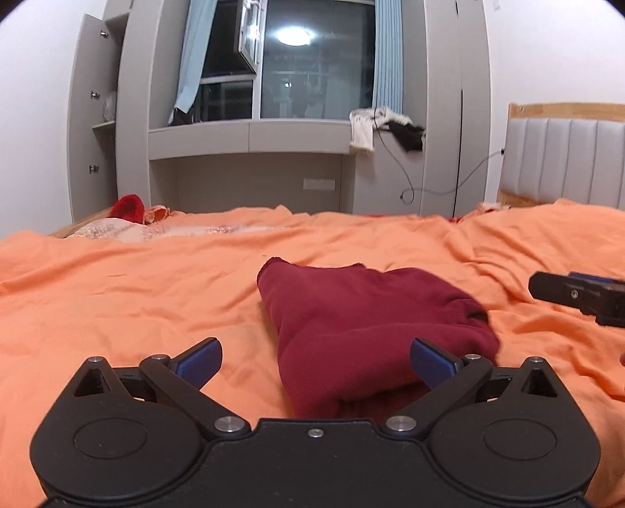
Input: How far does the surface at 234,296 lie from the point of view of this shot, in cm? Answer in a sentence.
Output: The estimated depth of the surface at 234,296 from the camera is 39.5 cm.
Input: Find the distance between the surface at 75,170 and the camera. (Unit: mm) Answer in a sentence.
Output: In this image, the depth of the surface at 75,170 is roughly 1343 mm.
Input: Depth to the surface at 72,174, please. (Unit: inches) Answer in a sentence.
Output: Looking through the camera, the surface at 72,174 is about 52.0 in away.
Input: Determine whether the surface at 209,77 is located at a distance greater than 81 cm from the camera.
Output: Yes.
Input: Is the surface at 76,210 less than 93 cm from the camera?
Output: No.
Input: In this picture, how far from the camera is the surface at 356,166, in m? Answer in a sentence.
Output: In camera coordinates, the surface at 356,166 has a depth of 1.686 m.
